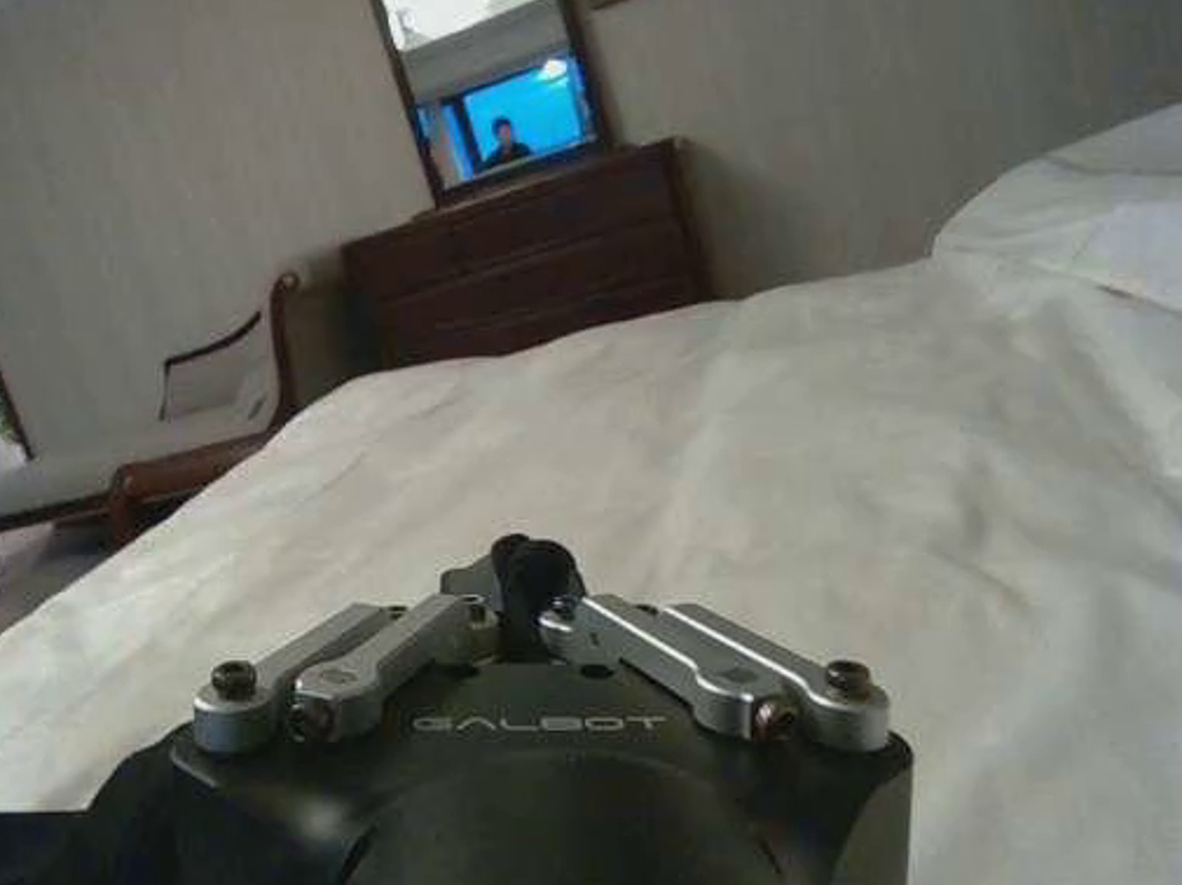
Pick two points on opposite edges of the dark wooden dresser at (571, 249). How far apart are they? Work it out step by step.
Physical size ≈ 111.1 cm
Edge pixels: (362, 305), (688, 218)
Size in pixels = √((688 - 362)² + (305 - 218)²) = 337 px
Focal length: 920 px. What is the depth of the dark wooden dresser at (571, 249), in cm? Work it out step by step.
Distance = focal length × physical size / size in pixels = 920 × 111.1 / 337 = 303.3 cm
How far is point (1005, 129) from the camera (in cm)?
291.0
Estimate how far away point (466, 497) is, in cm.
79.3
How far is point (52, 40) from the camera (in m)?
3.79
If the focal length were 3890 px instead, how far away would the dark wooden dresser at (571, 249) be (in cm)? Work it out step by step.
Distance = focal length × physical size / size in pixels = 3890 × 111.1 / 337 = 1282.4 cm
